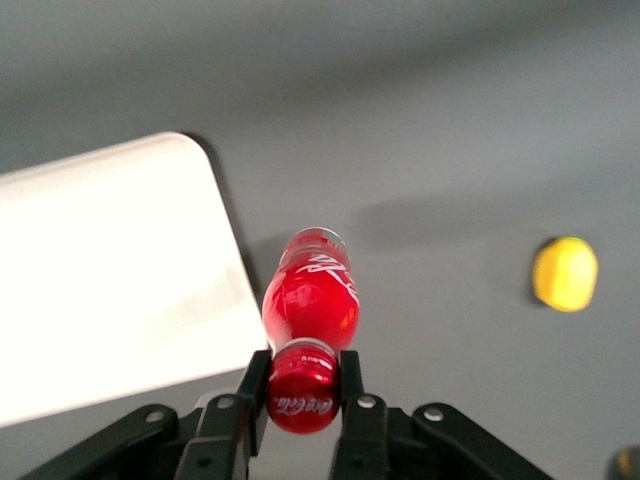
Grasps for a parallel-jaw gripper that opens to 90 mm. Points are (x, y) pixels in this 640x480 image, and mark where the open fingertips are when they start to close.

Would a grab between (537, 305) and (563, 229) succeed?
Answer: Yes

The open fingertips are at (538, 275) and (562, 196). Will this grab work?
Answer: No

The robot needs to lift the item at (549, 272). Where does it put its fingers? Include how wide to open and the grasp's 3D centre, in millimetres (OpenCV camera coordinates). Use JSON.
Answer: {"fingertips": [[548, 306], [566, 230]], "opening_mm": 90, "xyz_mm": [258, 32, 424]}

